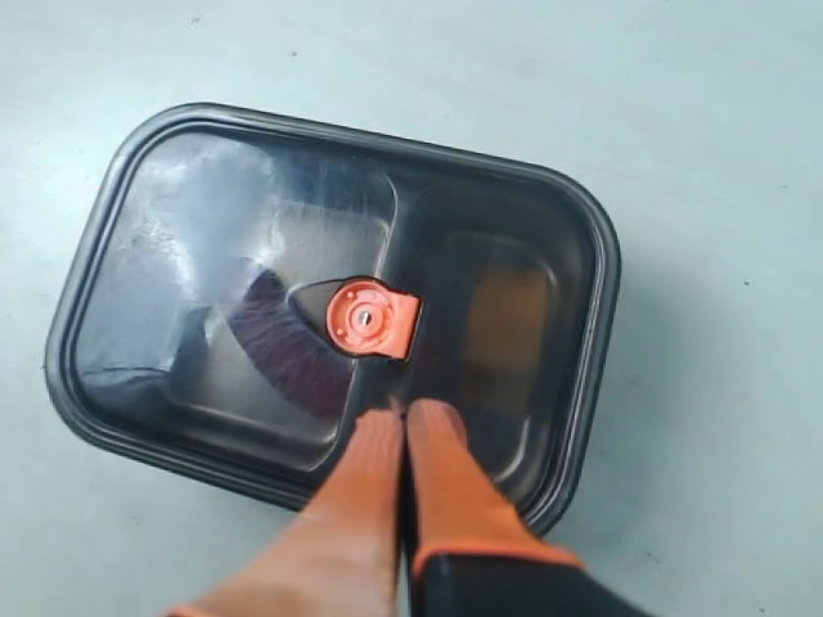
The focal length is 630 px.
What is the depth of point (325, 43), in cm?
36.0
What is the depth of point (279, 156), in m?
0.27
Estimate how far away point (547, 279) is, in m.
0.24
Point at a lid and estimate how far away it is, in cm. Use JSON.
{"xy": [280, 277], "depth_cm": 25.8}
